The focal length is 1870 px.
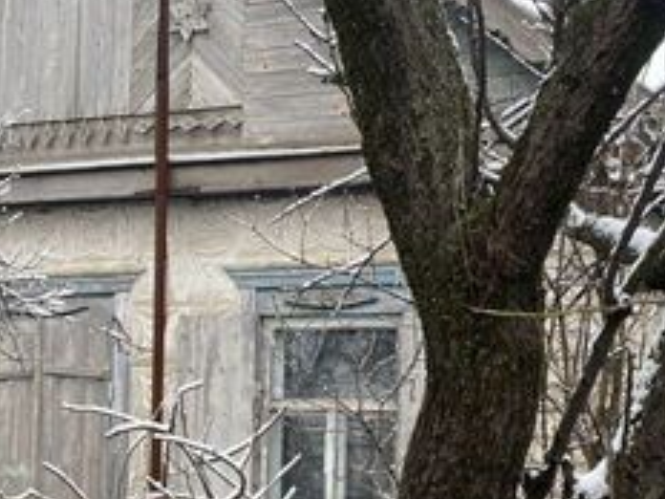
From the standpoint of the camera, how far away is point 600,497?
418 centimetres

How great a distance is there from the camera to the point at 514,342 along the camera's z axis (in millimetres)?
3882

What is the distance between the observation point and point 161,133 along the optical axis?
12015mm

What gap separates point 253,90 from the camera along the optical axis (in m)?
12.1

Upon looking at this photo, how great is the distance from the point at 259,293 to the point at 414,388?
1660 mm

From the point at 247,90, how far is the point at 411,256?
320 inches

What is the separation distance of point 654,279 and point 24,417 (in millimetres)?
8518

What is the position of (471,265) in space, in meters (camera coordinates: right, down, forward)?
(0.29, 0.03, 3.92)

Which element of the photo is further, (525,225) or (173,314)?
(173,314)

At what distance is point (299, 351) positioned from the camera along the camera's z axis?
38.4 feet

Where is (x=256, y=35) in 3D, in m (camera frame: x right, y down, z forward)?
(-0.49, -1.39, 12.15)

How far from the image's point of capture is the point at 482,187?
409 cm

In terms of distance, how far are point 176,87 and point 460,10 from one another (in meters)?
2.52

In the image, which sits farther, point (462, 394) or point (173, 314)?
point (173, 314)

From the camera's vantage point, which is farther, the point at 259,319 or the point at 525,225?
the point at 259,319

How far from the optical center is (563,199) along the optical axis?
3852mm

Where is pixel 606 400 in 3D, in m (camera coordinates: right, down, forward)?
(0.86, 0.47, 5.86)

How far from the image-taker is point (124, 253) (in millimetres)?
12345

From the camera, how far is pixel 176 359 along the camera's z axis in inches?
472

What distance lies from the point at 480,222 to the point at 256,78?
8254mm

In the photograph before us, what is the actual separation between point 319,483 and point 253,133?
227 centimetres
